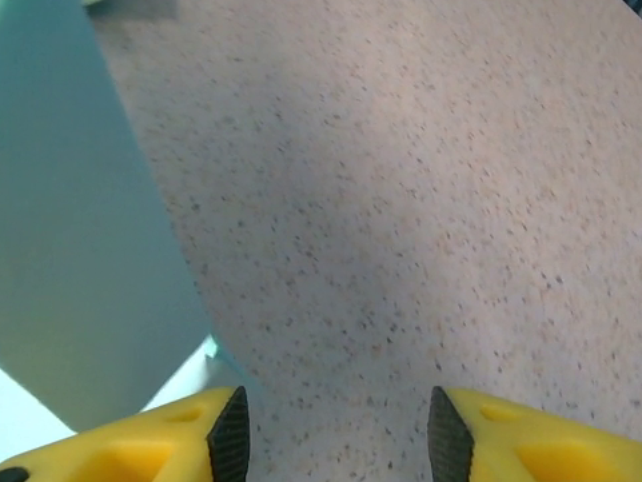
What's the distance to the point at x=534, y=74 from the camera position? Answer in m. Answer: 0.411 m
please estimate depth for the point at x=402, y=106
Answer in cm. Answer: 36.3 cm
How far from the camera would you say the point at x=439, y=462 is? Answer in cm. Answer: 8.7 cm
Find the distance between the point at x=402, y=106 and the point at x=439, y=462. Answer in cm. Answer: 30.8 cm
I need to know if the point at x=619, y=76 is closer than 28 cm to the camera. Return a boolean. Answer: false
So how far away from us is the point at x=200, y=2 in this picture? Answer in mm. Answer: 403 mm
